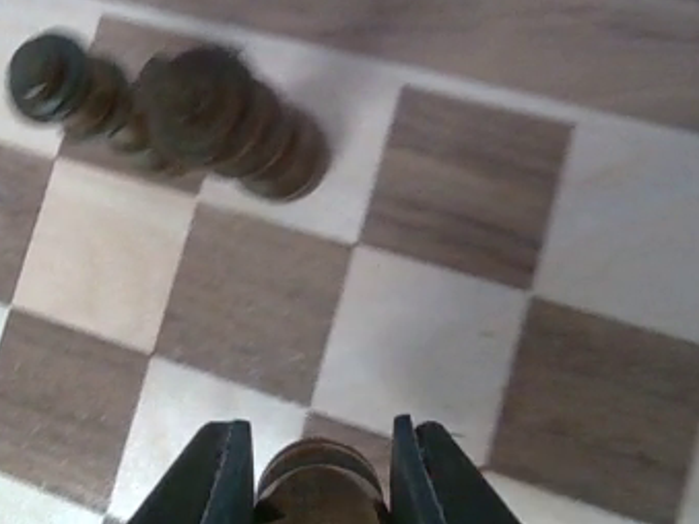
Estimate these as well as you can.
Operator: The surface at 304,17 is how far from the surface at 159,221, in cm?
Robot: 4.7
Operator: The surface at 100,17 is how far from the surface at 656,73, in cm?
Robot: 10.3
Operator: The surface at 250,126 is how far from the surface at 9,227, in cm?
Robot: 7.6
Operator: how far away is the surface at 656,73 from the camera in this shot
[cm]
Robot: 13.5
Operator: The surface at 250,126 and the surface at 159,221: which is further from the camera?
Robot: surface at 159,221
